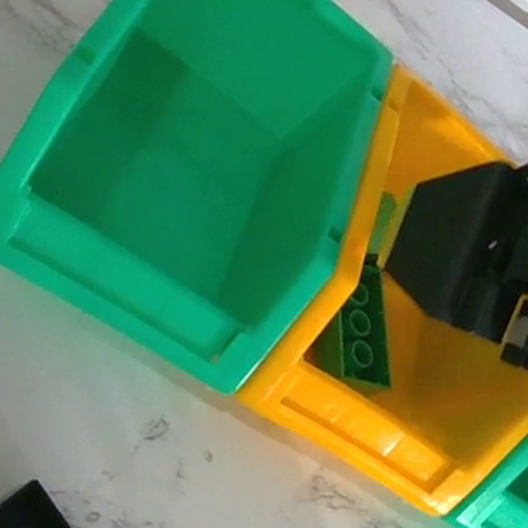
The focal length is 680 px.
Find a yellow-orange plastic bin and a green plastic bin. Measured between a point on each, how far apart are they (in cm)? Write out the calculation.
Yellow-orange plastic bin: at (410, 438), depth ~ 29.5 cm
Green plastic bin: at (175, 185), depth ~ 33.0 cm
Gap across the image ~ 15.6 cm
Depth gap = 33.0 - 29.5 = 3.5 cm
Straight-line distance = sqrt(gap across the image**2 + depth gap**2) = sqrt(15.6**2 + 3.5**2) = 16.0 cm
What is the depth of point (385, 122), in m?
0.308
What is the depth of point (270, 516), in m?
0.300
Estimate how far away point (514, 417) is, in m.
0.293
